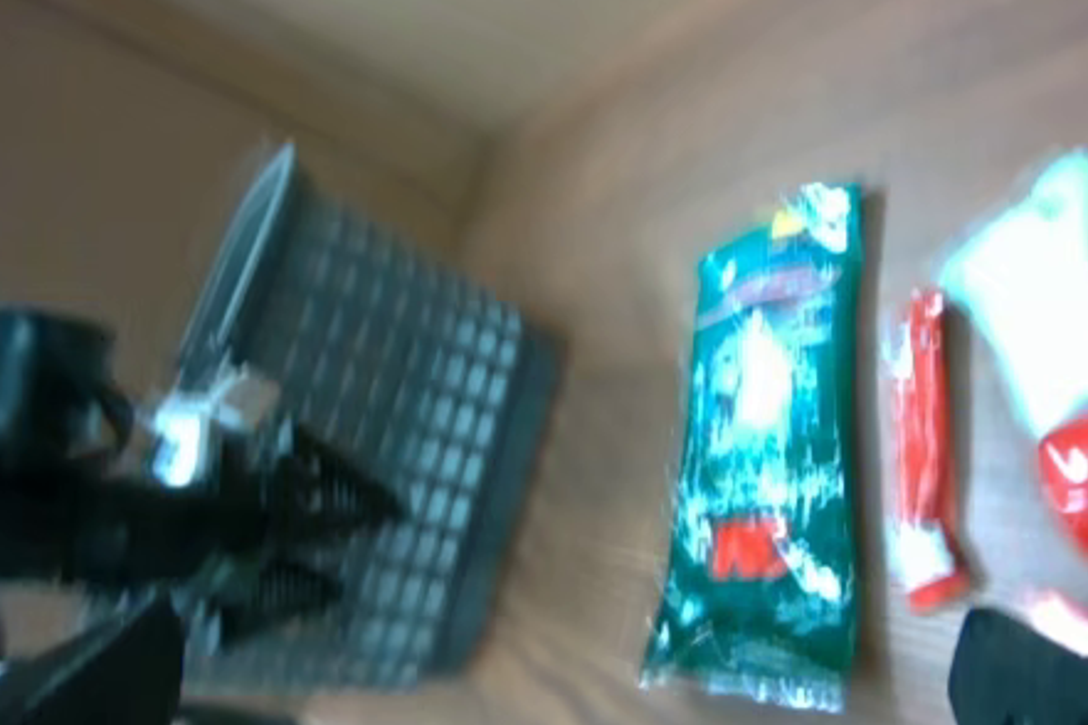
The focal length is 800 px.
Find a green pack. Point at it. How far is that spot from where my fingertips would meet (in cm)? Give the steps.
Where the fingertips would meet: at (565, 641), depth ≈ 9.5 cm
Green pack: at (753, 630), depth ≈ 41.9 cm
Ahead = object depth - fingertip depth = 41.9 - 9.5 = 32.4 cm
Right of the fingertips ≈ 9.8 cm
Down from the fingertips ≈ 11.3 cm
Straight-line distance = sqrt(ahead^2 + right^2 + down^2) = sqrt(32.4^2 + 9.8^2 + 11.3^2) = 35.7 cm
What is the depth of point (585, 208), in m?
0.789
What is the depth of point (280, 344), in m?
0.570
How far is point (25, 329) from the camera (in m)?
0.349
